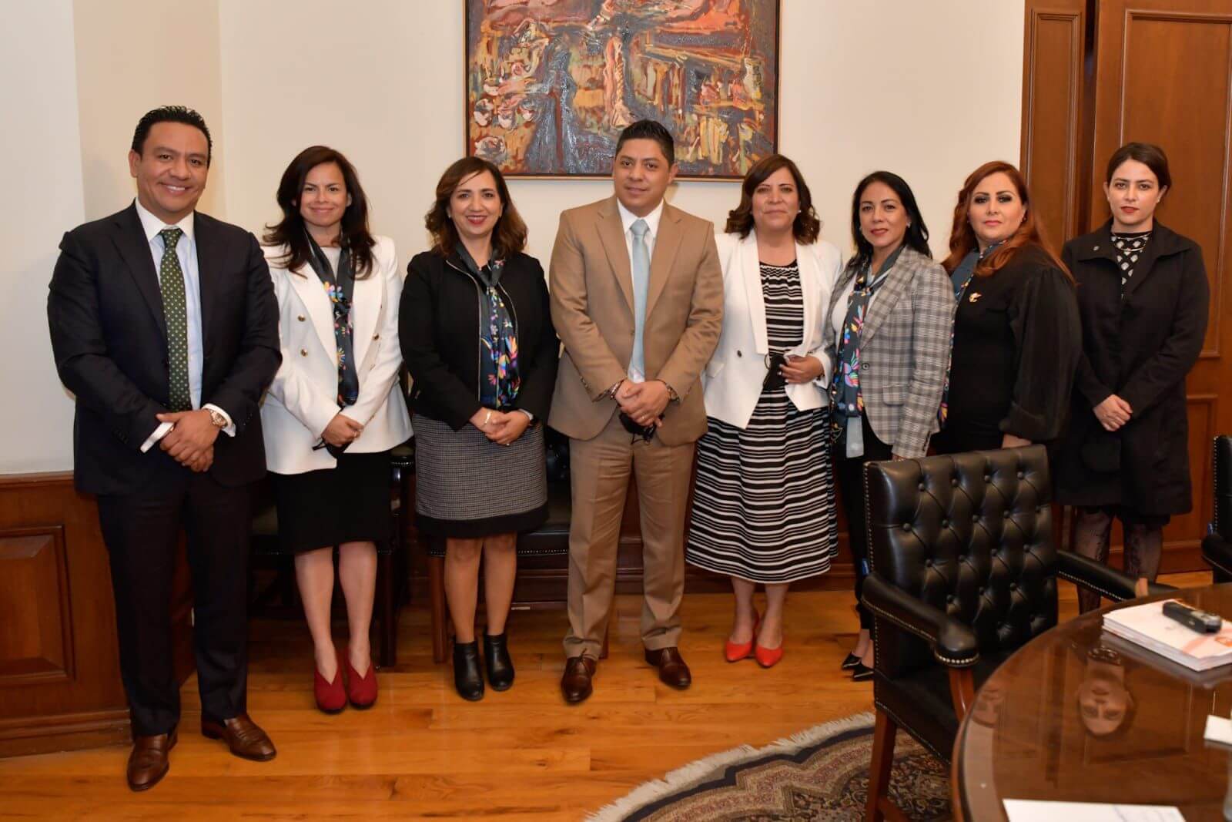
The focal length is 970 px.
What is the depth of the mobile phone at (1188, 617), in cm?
156.0
